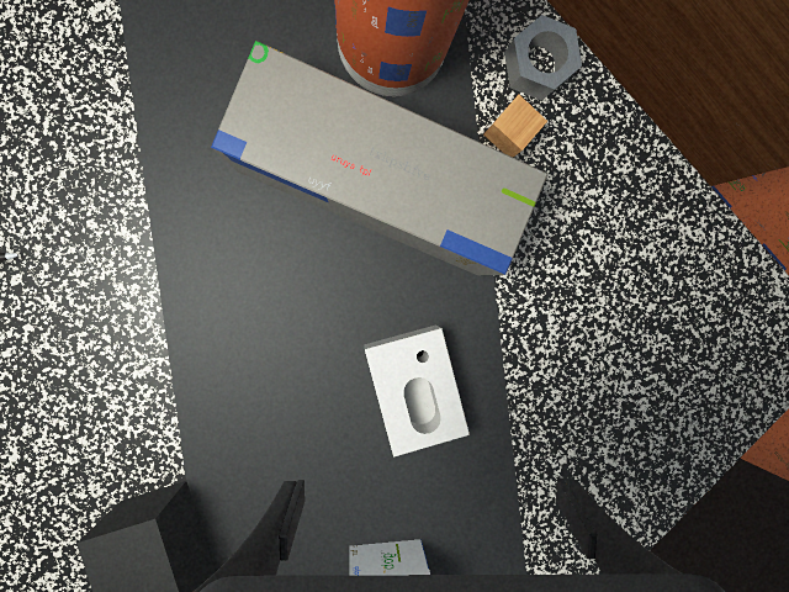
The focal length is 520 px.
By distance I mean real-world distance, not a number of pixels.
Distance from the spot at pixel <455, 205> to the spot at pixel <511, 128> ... 3 in
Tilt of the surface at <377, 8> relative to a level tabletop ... 90°
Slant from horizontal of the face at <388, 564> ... 90°
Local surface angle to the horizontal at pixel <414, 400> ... 0°
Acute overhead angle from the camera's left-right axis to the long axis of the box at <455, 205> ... 23°
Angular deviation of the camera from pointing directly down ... 5°
